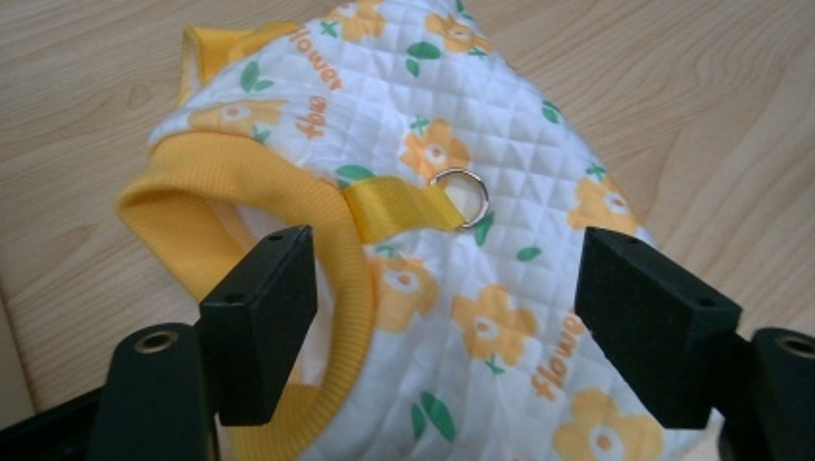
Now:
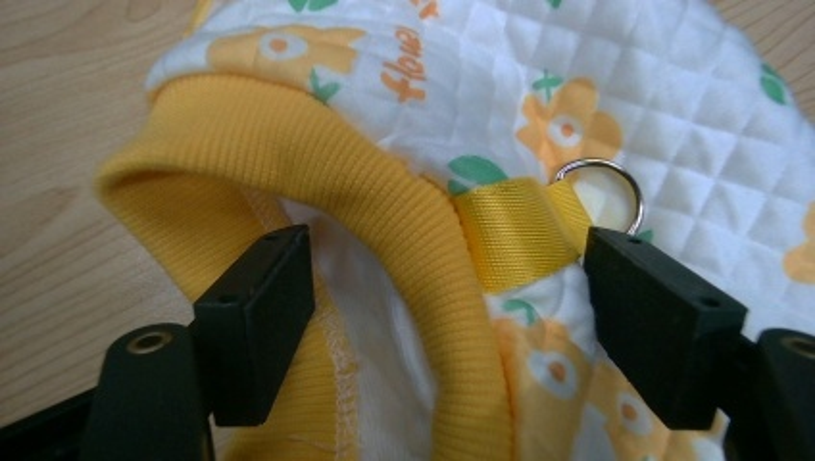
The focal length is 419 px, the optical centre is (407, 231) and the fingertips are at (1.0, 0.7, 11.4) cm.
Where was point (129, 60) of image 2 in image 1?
[132, 134]
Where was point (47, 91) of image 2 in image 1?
[72, 160]
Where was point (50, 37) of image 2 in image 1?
[73, 124]
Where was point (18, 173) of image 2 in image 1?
[52, 218]
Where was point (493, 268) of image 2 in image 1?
[369, 229]
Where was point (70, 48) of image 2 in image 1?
[87, 131]
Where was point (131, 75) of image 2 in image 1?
[133, 145]
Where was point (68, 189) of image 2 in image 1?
[89, 226]
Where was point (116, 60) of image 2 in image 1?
[122, 135]
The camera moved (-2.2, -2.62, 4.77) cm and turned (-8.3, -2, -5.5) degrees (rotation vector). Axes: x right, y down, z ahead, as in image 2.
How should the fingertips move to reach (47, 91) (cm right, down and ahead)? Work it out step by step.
In image 1: (72, 160)
Lens distortion: small
Without the rotation = (72, 160) rotated by (8.3, 2, 5.5) degrees = (94, 66)
Parallax in x = 94 - 47 = 47 px
Pixels from centre = 94 - 407 = -313 px
Depth = (focal length · move right - pixels from centre · move ahead) / parallax = (419 · (-2.2) - (-313) · 4.77) / 47 = (-921.8 - (-1493.01)) / 47 = 571.21 / 47 = 12.2 cm
Right of the camera = (x - centre x) · depth / focal length = (47 - 407) · 12.2 / 419 = -10.5 cm
Down from the camera = (y - centre y) · depth / focal length = (91 - 231) · 12.2 / 419 = -4.1 cm
From the fingertips = (right, down, depth) - fingertips = (-10.5, -4.1, 12.2) - (1.0, 0.7, 11.4) = (-11.5, -4.8, 0.8) cm
Between the fingers? no
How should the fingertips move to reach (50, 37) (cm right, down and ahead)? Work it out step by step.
In image 1: (73, 124)
Lens distortion: small
Without the rotation = (73, 124) rotated by (8.3, 2, 5.5) degrees = (94, 28)
Parallax in x = 94 - 50 = 44 px
Pixels from centre = 94 - 407 = -313 px
Depth = (focal length · move right - pixels from centre · move ahead) / parallax = (419 · (-2.2) - (-313) · 4.77) / 44 = (-921.8 - (-1493.01)) / 44 = 571.21 / 44 = 13.0 cm
Right of the camera = (x - centre x) · depth / focal length = (50 - 407) · 13.0 / 419 = -11.1 cm
Down from the camera = (y - centre y) · depth / focal length = (37 - 231) · 13.0 / 419 = -6.0 cm
From the fingertips = (right, down, depth) - fingertips = (-11.1, -6.0, 13.0) - (1.0, 0.7, 11.4) = (-12.1, -6.7, 1.6) cm
Between the fingers? no
